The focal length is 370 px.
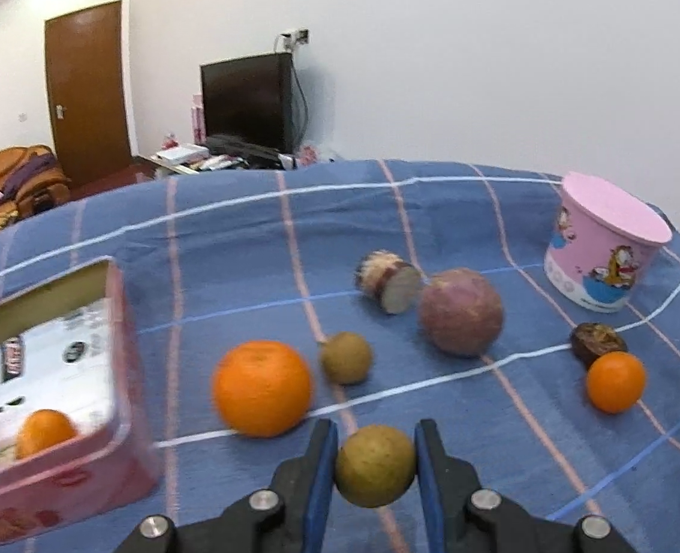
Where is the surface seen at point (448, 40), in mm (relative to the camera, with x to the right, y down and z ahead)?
(306, -749, 933)

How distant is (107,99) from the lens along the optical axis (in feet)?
10.12

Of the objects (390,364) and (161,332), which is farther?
(161,332)

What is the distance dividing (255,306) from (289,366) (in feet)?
0.31

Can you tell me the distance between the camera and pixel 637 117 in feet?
2.04

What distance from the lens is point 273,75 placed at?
133.1cm

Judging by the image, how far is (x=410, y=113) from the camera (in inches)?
45.02

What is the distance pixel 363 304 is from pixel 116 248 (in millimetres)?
196

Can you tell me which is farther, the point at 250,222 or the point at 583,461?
the point at 250,222

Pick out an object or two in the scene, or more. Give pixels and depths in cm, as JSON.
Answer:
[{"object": "checked blue cloth", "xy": [536, 468], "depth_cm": 13.6}, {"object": "small tan-green round fruit", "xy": [375, 466], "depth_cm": 9.4}]

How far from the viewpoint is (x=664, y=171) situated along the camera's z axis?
0.61m

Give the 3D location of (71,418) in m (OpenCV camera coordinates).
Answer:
(-0.158, 0.071, 0.157)

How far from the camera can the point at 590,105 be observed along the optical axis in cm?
70.8

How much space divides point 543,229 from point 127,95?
172.33 inches

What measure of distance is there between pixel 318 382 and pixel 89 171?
14.175ft

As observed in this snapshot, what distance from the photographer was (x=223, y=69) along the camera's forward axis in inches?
60.65

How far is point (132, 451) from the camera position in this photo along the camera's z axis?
0.12 metres
